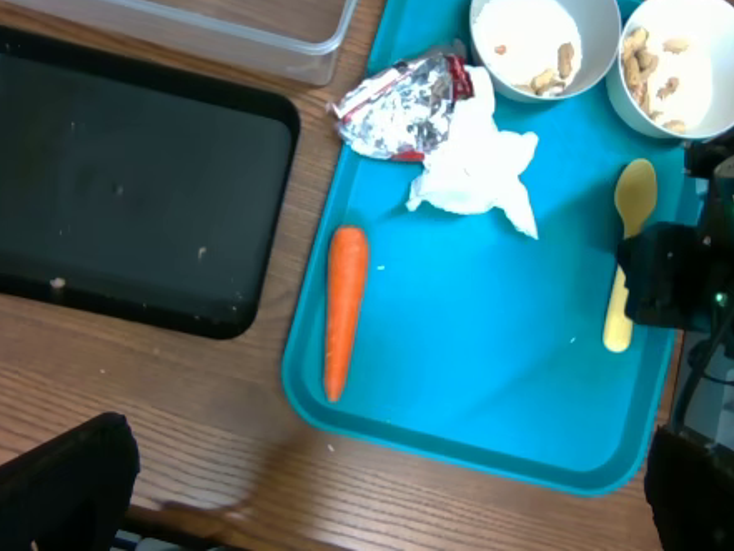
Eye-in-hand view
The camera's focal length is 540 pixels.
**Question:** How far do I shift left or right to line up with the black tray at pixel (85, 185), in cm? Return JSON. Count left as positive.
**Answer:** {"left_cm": 23.9}

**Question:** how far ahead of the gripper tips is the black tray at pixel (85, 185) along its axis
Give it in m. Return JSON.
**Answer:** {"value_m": 0.328}

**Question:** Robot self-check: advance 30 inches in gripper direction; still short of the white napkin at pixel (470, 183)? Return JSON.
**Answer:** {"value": false}

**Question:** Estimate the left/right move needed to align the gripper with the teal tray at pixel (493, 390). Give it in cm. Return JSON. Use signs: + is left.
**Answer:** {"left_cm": -8.2}

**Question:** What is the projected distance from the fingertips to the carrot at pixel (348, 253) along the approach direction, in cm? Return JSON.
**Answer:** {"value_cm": 29.6}

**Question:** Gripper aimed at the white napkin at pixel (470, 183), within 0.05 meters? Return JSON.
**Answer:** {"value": false}

